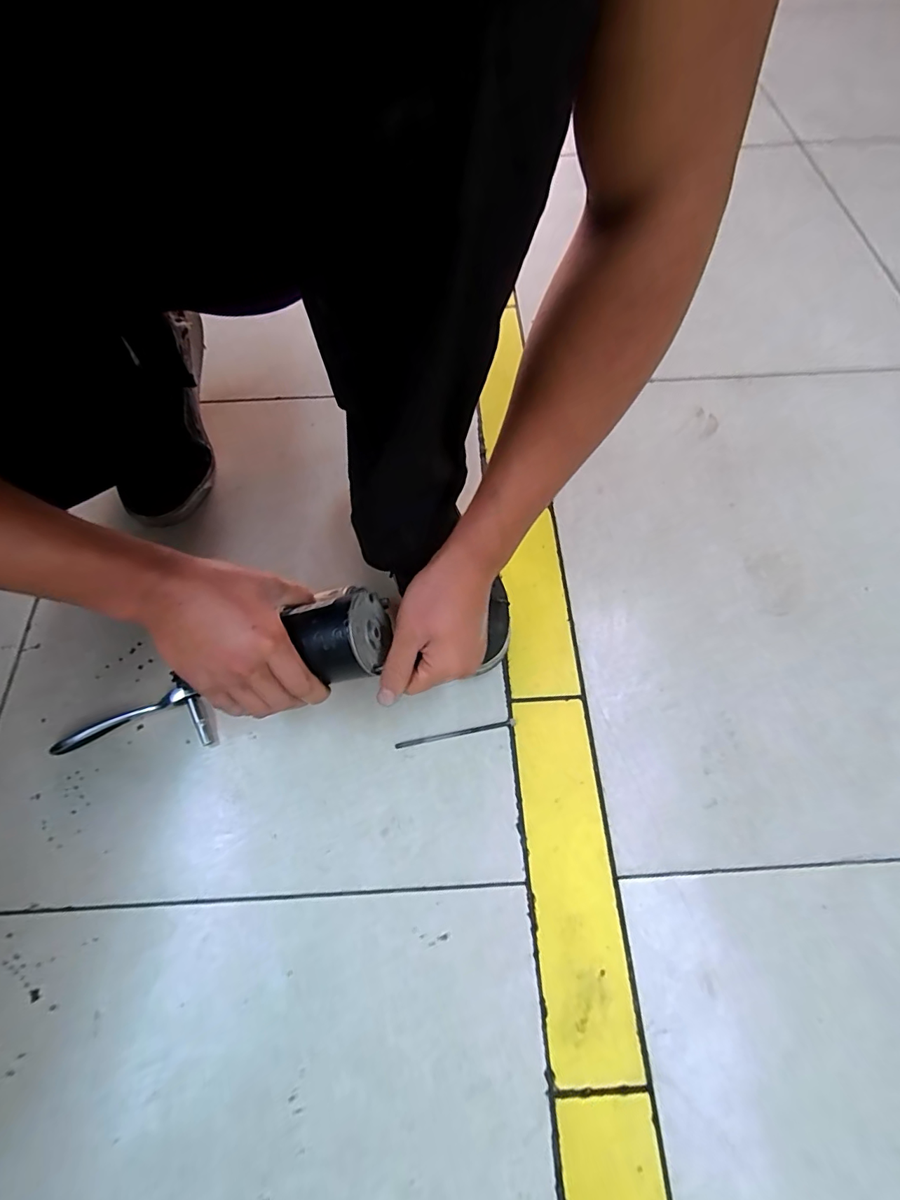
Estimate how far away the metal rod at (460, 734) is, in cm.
48.3
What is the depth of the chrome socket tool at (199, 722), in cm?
48.2
